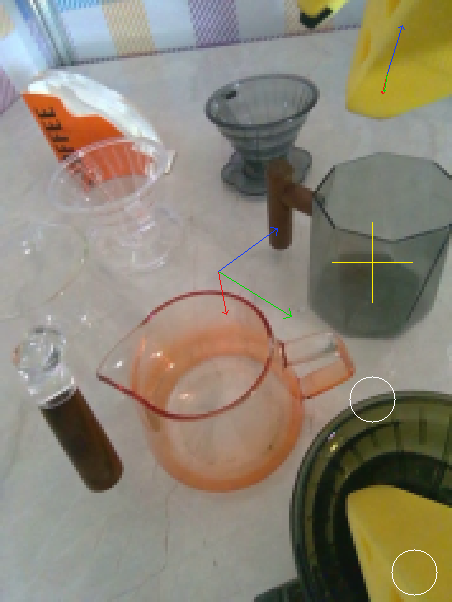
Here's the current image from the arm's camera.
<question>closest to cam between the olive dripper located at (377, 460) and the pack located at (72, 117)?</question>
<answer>The olive dripper</answer>
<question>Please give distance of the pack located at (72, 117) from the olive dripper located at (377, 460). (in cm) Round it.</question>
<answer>Roughly 42 cm</answer>
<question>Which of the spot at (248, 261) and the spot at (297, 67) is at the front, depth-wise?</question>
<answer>The spot at (248, 261)</answer>
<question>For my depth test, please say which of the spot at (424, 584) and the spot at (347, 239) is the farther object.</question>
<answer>The spot at (347, 239)</answer>
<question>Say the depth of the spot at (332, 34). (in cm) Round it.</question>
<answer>Roughly 62 cm</answer>
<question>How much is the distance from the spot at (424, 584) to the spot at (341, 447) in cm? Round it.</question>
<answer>Roughly 10 cm</answer>
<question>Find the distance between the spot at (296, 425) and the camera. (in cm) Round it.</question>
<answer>Roughly 23 cm</answer>
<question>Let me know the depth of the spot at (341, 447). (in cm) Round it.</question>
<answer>Roughly 16 cm</answer>
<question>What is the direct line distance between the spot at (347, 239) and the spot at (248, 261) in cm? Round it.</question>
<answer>Roughly 14 cm</answer>
